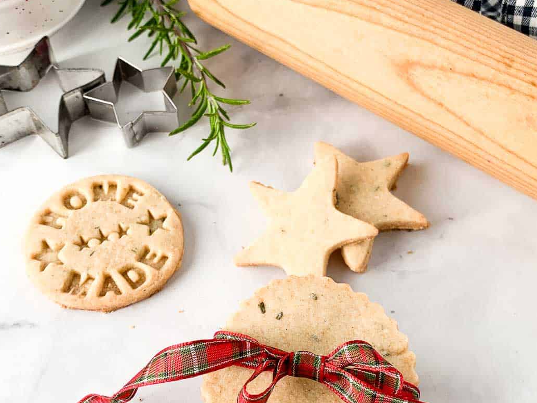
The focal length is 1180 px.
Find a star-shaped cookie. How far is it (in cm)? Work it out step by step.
Position in the image: (303, 225)
Opposite edges: (237, 265), (335, 200)
Span in pixels = √((335 - 237)² + (265 - 200)²) = 118 px
Actual span ≈ 5.0 cm
Distance from the camera = focal length · actual span / span in pixels = 1180 · 5.0 / 118 = 50.0 cm
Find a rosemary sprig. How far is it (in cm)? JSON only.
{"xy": [162, 34], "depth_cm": 55.2}
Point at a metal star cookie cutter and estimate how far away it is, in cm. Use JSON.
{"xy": [26, 81], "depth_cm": 55.2}
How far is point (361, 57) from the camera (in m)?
0.512
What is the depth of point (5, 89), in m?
0.552
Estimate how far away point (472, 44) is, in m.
0.497
